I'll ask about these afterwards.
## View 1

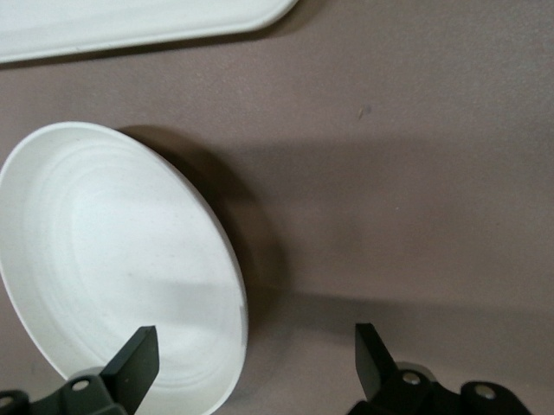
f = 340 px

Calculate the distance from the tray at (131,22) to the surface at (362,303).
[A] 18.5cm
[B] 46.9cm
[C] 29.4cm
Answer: [A] 18.5cm
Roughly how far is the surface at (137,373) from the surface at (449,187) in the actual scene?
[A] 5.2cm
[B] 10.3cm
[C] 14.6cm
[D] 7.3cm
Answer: [C] 14.6cm
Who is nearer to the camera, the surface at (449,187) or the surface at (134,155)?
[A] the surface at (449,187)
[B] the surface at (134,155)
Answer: [A] the surface at (449,187)
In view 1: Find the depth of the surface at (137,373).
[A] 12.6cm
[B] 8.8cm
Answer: [A] 12.6cm
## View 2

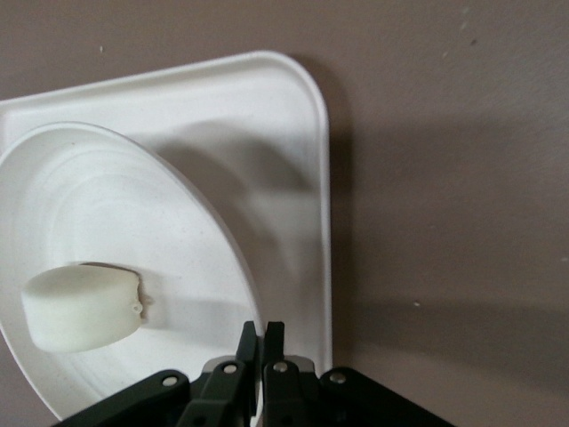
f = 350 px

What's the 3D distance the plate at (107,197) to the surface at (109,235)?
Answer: 2.4cm
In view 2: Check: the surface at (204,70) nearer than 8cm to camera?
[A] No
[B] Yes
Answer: [A] No
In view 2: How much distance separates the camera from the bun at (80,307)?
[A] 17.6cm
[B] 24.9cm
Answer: [A] 17.6cm
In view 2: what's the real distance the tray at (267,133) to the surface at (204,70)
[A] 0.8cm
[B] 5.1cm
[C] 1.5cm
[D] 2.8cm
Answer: [B] 5.1cm
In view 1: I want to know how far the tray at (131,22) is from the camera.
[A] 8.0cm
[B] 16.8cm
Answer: [B] 16.8cm
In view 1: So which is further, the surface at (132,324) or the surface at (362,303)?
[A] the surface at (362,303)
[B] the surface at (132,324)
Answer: [B] the surface at (132,324)
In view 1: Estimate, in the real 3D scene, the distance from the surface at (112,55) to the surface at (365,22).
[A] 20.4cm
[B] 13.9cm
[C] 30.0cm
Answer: [B] 13.9cm
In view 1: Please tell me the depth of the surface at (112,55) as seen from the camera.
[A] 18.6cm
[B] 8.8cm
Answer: [A] 18.6cm
